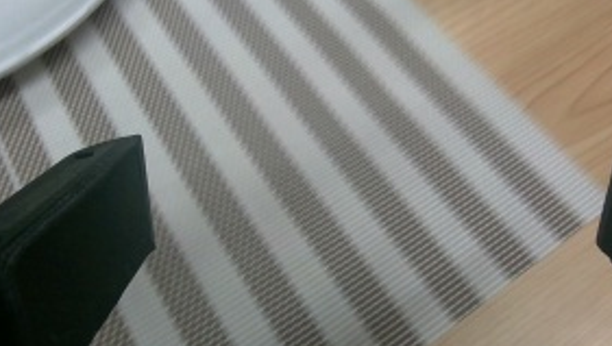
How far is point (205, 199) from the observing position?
0.522ft

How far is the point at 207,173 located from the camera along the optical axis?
0.163 metres

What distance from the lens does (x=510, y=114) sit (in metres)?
0.172

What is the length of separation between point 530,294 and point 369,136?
73 mm

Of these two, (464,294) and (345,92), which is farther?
(345,92)

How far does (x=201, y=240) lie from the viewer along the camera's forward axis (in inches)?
6.03

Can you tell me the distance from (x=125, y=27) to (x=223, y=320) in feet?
0.399

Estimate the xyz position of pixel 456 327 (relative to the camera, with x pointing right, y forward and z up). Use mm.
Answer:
(45, 141, -46)

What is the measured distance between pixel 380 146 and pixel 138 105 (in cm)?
8.9

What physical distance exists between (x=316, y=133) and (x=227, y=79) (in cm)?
4.1

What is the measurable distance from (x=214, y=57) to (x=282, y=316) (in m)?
0.100

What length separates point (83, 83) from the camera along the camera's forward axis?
178 millimetres

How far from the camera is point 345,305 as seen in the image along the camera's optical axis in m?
0.144

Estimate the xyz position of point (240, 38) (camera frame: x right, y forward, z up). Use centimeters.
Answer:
(-2.6, 18.7, 5.4)

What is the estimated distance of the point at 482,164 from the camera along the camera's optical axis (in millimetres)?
163

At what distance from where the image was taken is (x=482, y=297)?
5.69 inches

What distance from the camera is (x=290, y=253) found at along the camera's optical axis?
15.1cm

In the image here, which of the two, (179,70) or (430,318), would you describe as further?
(179,70)

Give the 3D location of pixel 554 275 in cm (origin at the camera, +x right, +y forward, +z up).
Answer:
(7.8, 14.7, -3.2)

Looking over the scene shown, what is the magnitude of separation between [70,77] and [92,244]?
129mm

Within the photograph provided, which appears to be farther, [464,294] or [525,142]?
[525,142]
